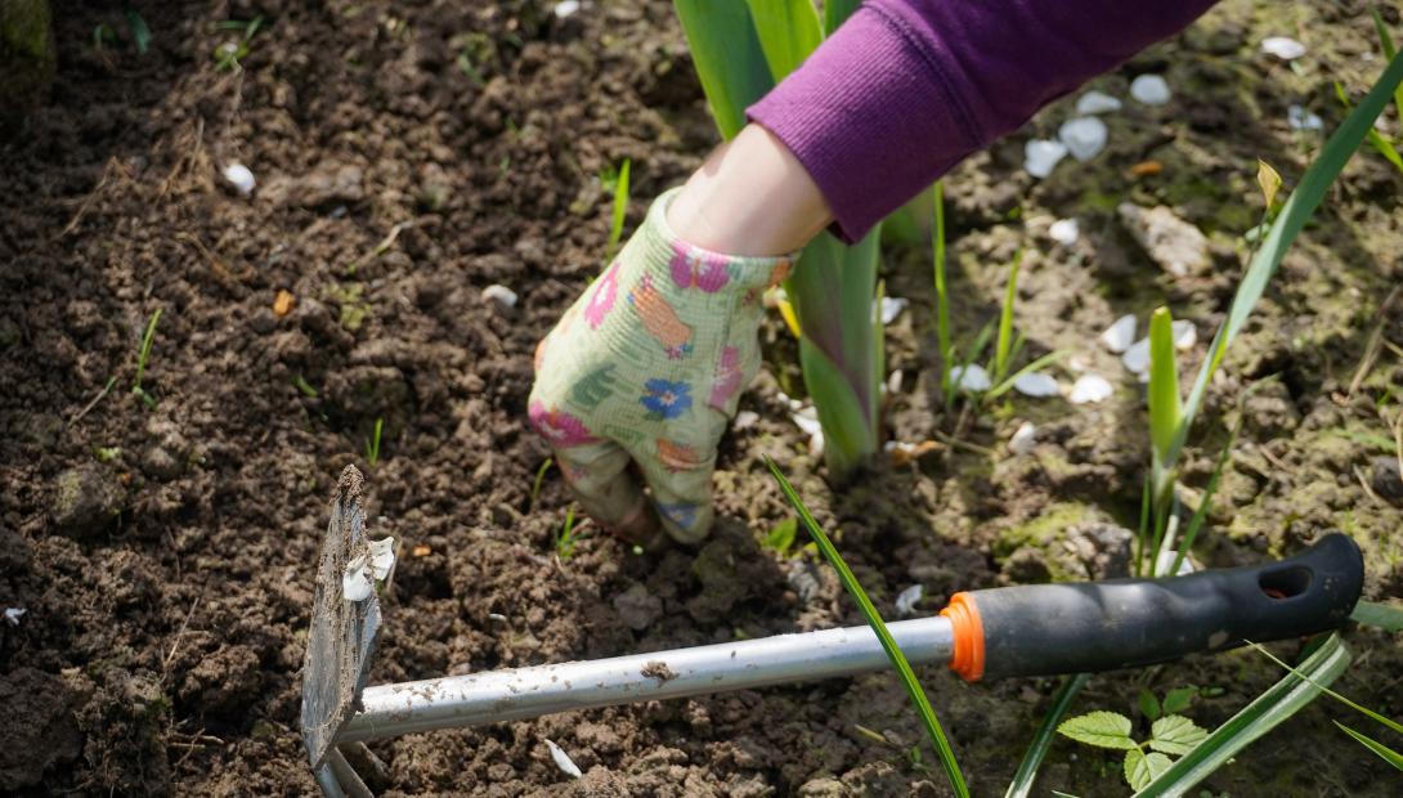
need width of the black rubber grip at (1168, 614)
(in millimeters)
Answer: 28 mm
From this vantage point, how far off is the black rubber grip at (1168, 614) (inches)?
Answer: 28 in
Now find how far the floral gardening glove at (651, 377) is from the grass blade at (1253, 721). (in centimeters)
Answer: 25 cm
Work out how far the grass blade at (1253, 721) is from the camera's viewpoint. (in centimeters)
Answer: 66 cm
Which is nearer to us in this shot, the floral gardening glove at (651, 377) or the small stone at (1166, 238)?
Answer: The floral gardening glove
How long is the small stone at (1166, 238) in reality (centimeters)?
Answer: 5 cm
